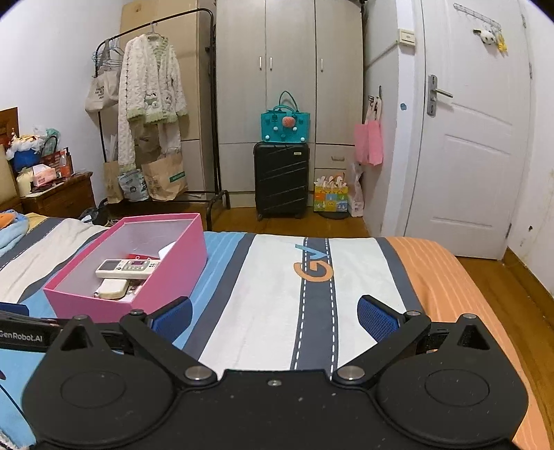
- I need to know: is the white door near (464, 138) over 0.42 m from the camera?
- Yes.
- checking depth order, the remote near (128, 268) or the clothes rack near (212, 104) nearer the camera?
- The remote.
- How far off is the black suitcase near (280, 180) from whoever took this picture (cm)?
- 166.9 cm.
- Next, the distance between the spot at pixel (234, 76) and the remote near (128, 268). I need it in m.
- 1.619 m.
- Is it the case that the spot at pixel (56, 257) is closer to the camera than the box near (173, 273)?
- No.
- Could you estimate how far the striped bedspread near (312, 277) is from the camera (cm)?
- 48.7 cm.
